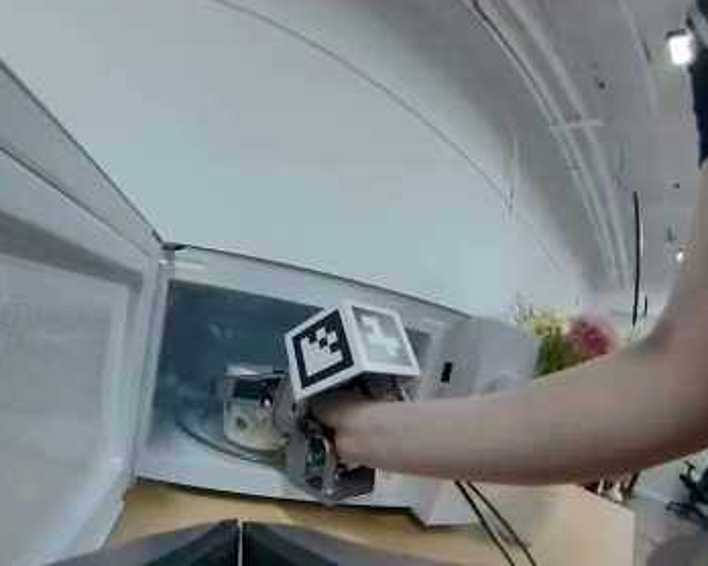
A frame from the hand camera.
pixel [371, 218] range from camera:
124.0 cm
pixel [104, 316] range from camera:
15.1 cm
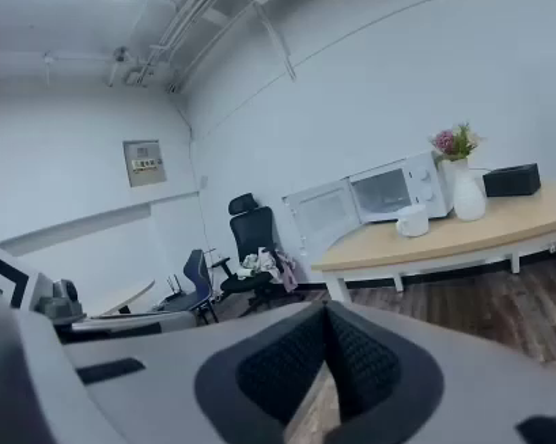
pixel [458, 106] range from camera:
89.5 cm
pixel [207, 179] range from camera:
269.8 cm
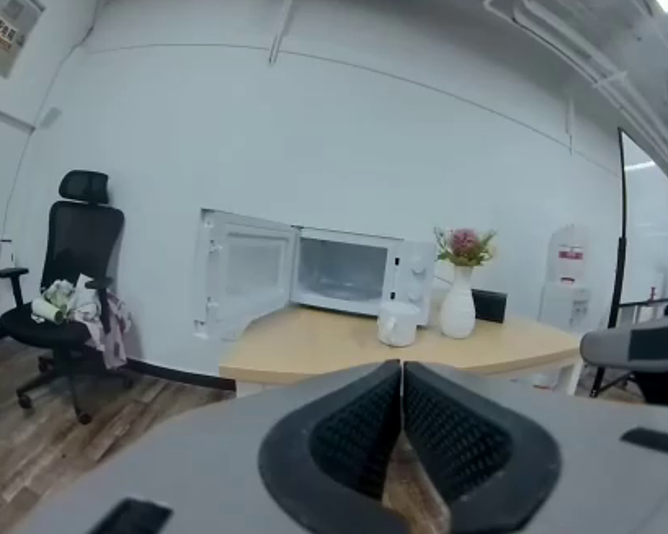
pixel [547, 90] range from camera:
143.4 cm
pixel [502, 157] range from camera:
146.8 cm
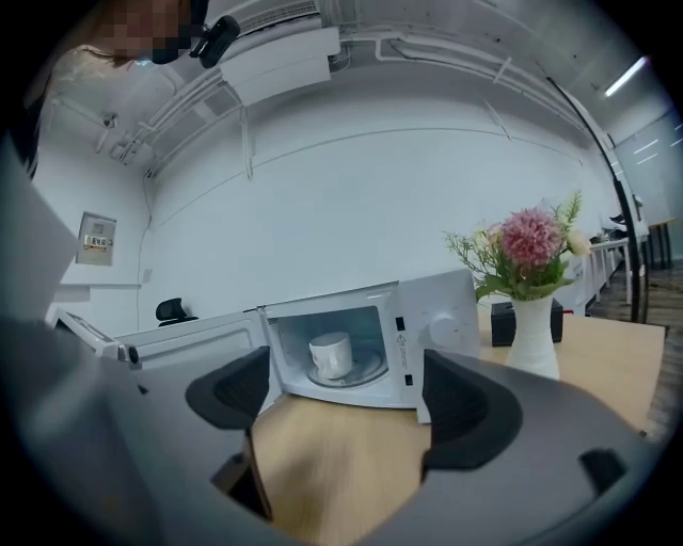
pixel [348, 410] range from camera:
28.6 cm
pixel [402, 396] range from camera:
23.9 cm
